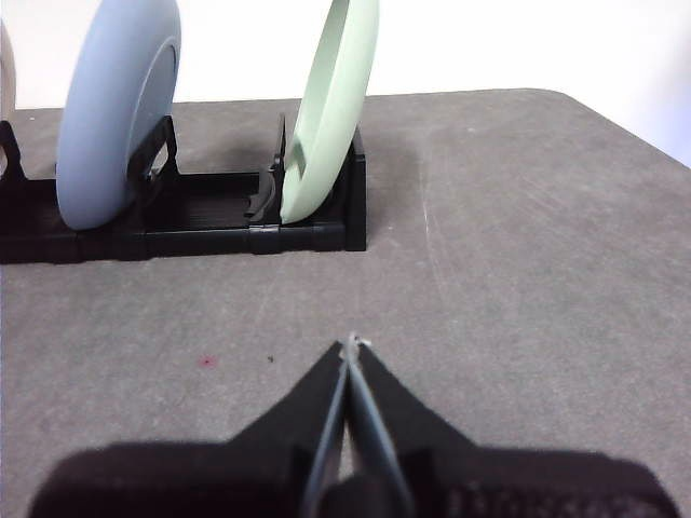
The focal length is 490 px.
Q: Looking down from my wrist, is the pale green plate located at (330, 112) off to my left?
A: Yes.
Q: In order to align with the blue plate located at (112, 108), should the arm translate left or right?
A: Left, I think.
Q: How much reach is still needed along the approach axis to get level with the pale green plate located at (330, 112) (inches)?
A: Close to 7.4 in.
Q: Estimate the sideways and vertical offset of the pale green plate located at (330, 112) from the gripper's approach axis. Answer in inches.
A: It's 0.5 in left and 1.9 in up.
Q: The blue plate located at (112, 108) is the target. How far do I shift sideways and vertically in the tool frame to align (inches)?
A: Move 5.7 in left and 2.0 in up.
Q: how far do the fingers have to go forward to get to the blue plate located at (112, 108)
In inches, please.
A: Still 7.6 in.
